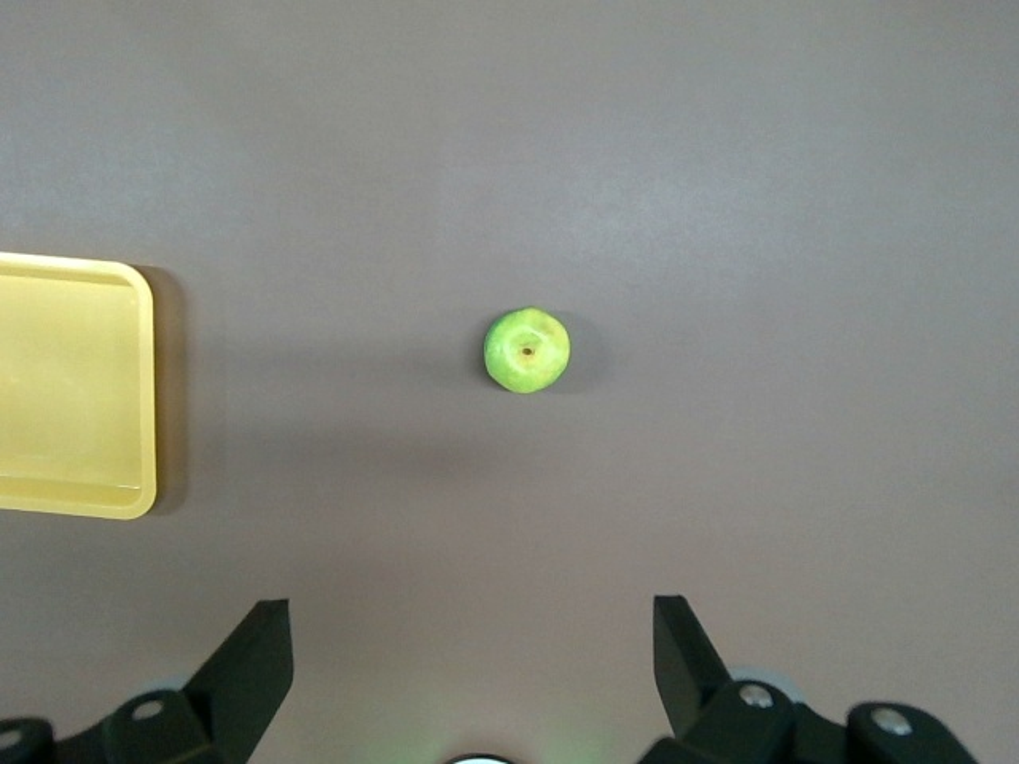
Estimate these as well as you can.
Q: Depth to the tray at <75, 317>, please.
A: About 24.5 inches from the camera.
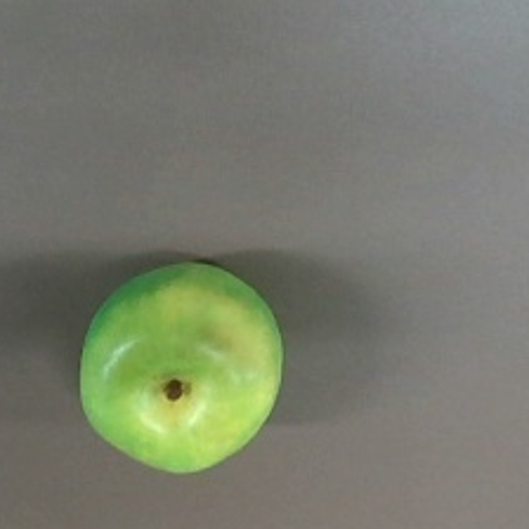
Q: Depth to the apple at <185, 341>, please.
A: About 13.3 inches from the camera.
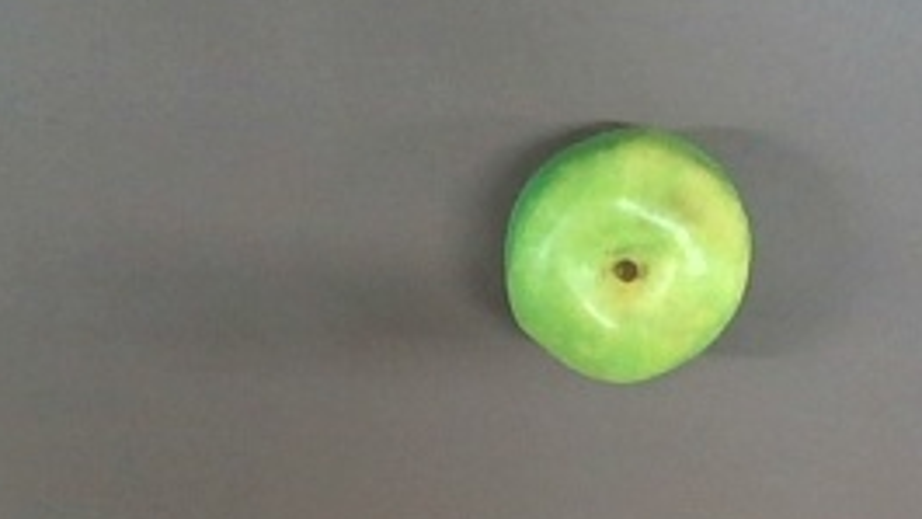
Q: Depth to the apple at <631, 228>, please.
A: About 16.3 inches from the camera.
